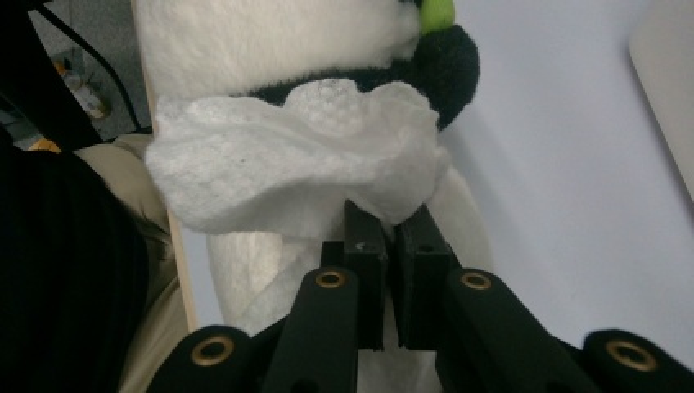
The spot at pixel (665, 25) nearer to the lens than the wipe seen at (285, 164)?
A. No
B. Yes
A. No

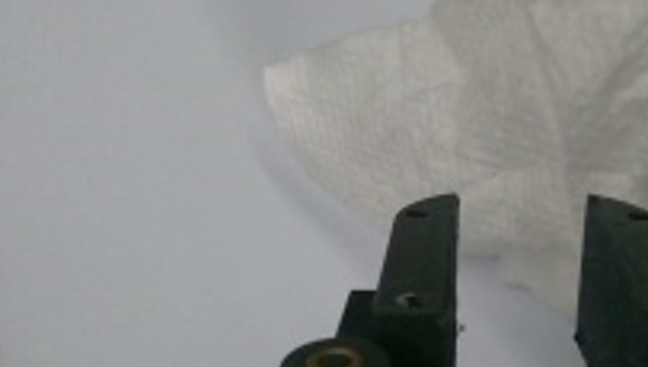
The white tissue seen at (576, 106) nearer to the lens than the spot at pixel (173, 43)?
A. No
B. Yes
B. Yes

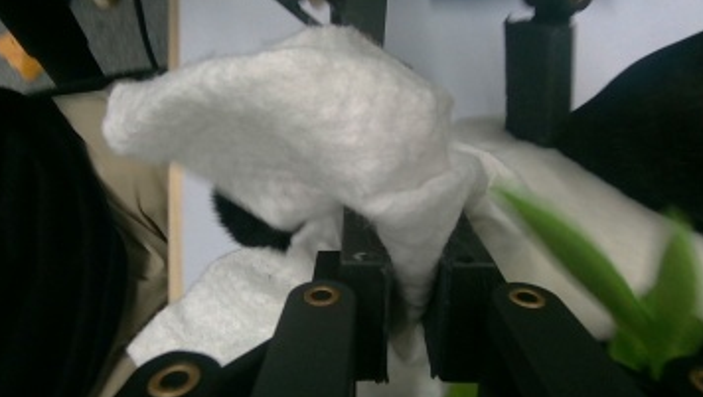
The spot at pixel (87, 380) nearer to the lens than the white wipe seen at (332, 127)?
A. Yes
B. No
B. No

